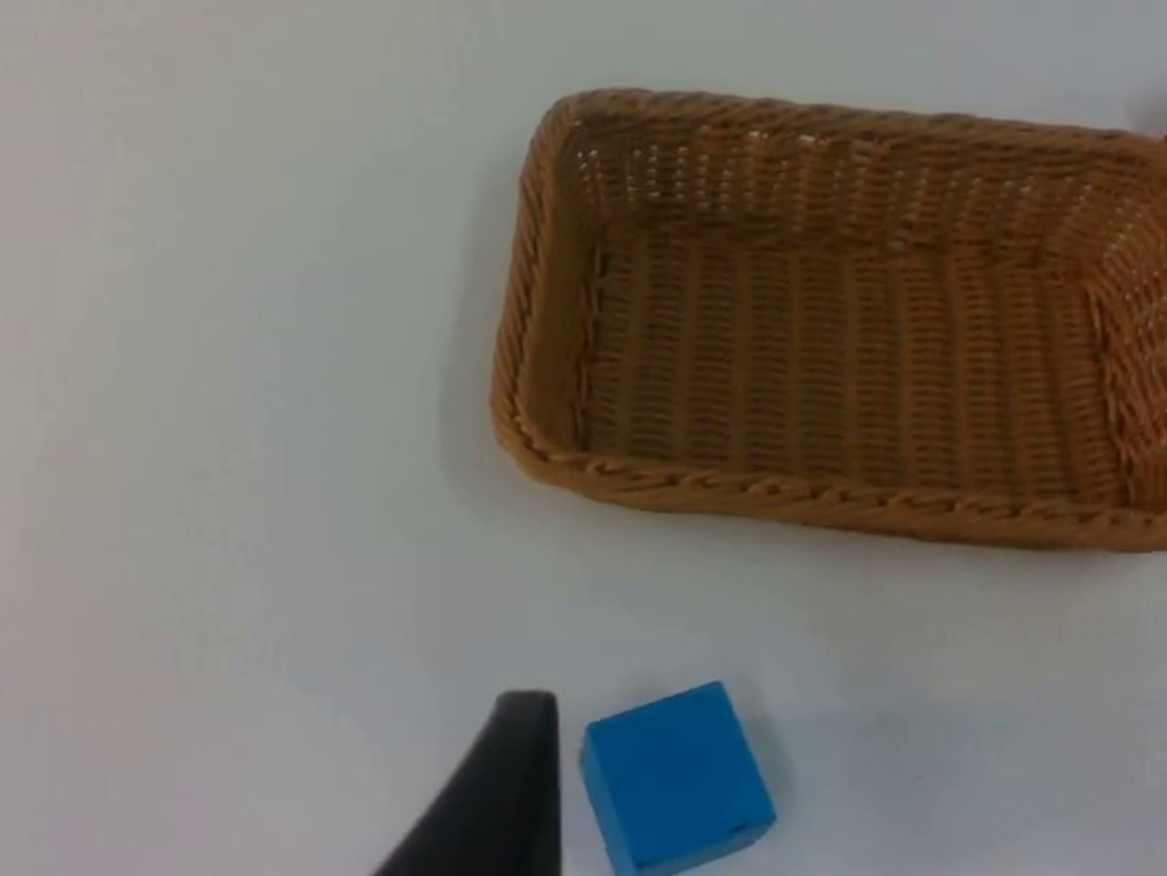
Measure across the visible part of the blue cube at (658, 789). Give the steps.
Real size ≈ 5.9 cm
Edges: (594, 812), (754, 757)
Size in the image = sqrt((754 - 594)^2 + (812 - 757)^2) = 169 px
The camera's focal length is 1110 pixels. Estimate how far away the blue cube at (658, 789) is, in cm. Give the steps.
Depth = focal length * real size / size in the image = 1110 * 5.9 / 169 = 38.8 cm
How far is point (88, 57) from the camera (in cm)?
56.6
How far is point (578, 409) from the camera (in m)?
0.471
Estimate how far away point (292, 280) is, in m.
0.508
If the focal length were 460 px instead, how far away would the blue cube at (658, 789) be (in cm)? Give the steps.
Depth = focal length * real size / size in the image = 460 * 5.9 / 169 = 16.1 cm
